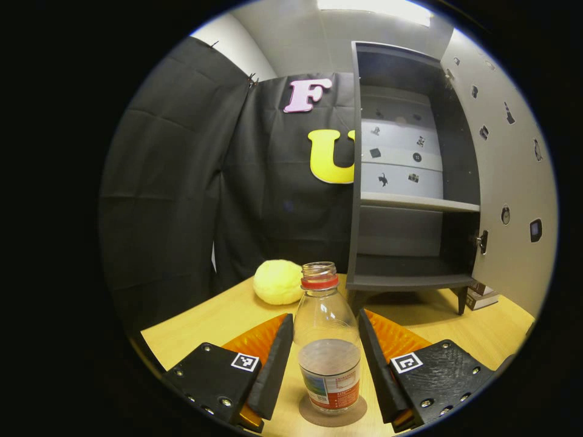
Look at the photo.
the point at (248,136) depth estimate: 1.042 m
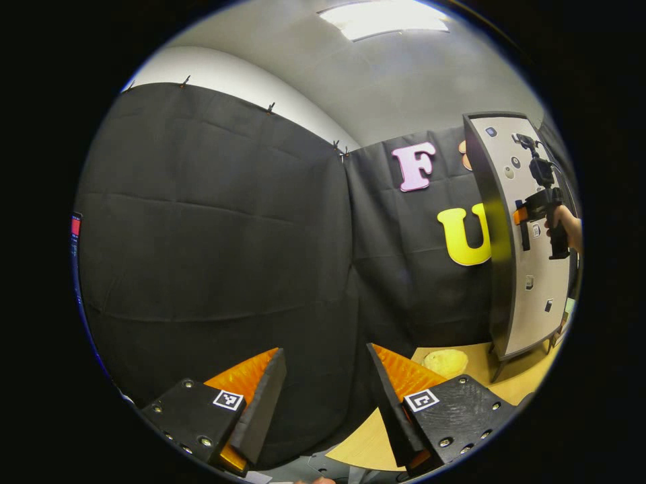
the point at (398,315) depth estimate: 1.036 m
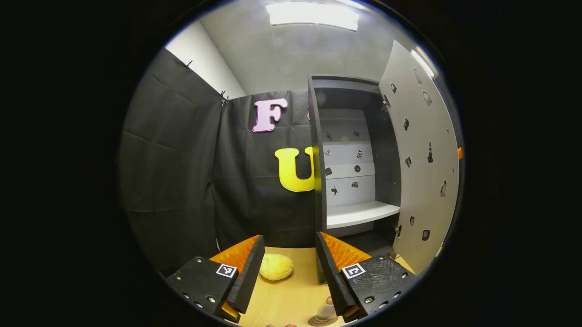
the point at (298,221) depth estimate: 0.888 m
